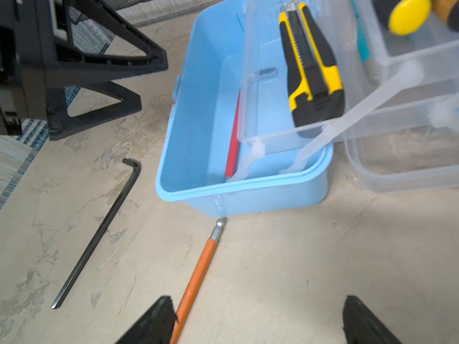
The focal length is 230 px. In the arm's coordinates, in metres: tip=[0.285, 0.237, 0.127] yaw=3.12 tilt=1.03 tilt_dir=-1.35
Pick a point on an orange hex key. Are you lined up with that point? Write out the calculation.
Orange hex key: at (197, 274)
Where the gripper would land if lowered straight down: (306, 316)
Error right in the picture ≈ -0.104 m
Error up in the picture ≈ 0.036 m
Picture right, in the arm's axes = (cos(yaw), sin(yaw)) = (cos(3.12), sin(3.12)) = (-1.000, 0.022)
Picture up, in the arm's axes = (-sin(yaw), cos(yaw)) = (-0.022, -1.000)
Move = error right × picture right + error up × picture up = -0.104 × (-1.000, 0.022) + 0.036 × (-0.022, -1.000) = (0.103, -0.038) m
Target = tip + move = (0.285, 0.237) + (0.103, -0.038) = (0.388, 0.199) m
Length of the move = √(0.103² + (-0.038)²) = 0.110 m
Lined up (within 0.02 m)? 0.110 ≥ 0.02, so no
